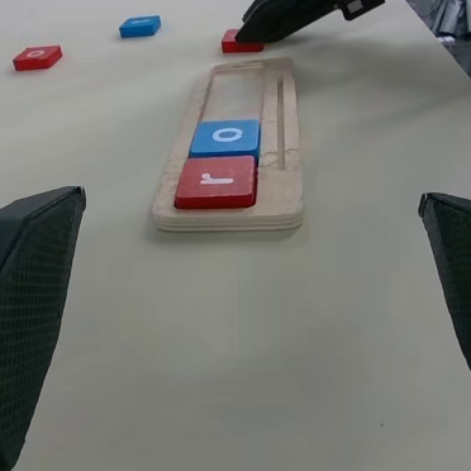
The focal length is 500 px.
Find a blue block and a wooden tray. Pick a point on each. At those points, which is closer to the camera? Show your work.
Blue block: at (219, 138), depth ≈ 24.9 cm
Wooden tray: at (250, 90), depth ≈ 31.4 cm
Comparison: 24.9 < 31.4
Answer: blue block
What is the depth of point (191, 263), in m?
0.198
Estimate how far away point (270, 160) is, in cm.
24.0
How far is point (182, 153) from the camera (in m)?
0.255
